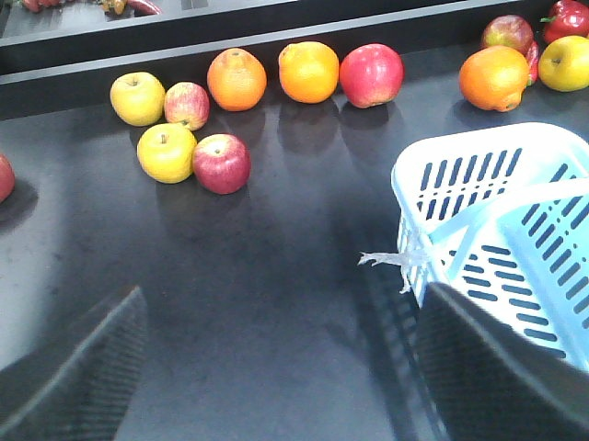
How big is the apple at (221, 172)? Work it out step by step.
Physical size ≈ 7.9 cm
Edge pixels: (221, 134), (221, 194)
Apparent size = 194 - 134 = 60 px
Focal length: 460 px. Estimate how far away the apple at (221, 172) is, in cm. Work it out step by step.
Depth = focal length · physical size / apparent size = 460 · 7.9 / 60 = 60.6 cm
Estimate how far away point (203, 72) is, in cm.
75.7
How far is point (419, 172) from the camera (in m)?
0.471
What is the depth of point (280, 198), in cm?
62.0
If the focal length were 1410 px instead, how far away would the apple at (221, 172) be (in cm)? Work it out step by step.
Depth = focal length · physical size / apparent size = 1410 · 7.9 / 60 = 185.7 cm
